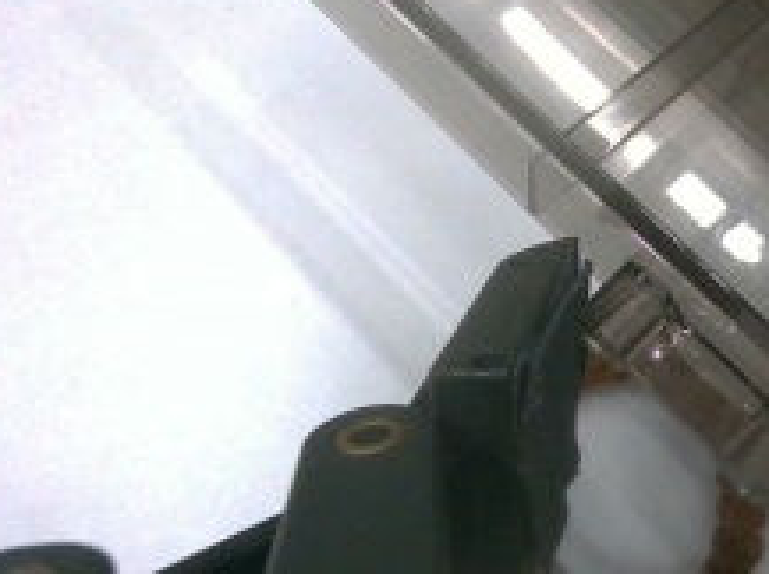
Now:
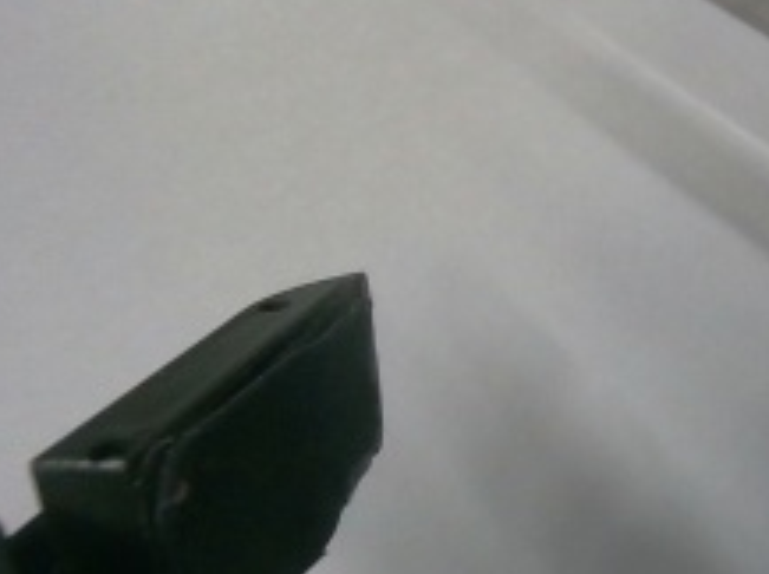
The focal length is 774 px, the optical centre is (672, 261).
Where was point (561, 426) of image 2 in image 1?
out of view
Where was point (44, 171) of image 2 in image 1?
out of view
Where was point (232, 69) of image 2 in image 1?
out of view
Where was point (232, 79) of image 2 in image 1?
out of view
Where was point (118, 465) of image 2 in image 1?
on the gripper
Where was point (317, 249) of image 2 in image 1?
out of view
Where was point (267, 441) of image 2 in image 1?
on the gripper
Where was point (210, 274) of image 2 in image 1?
out of view
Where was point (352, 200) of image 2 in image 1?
out of view
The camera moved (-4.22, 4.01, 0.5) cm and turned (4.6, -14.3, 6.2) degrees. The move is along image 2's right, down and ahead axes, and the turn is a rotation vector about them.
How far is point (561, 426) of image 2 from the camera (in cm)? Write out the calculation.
In image 1: out of view, so can't triangulate
Depth by eye ~ 12.8 cm
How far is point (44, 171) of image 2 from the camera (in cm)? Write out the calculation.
In image 1: out of view, so can't triangulate
Depth by eye ~ 16.5 cm
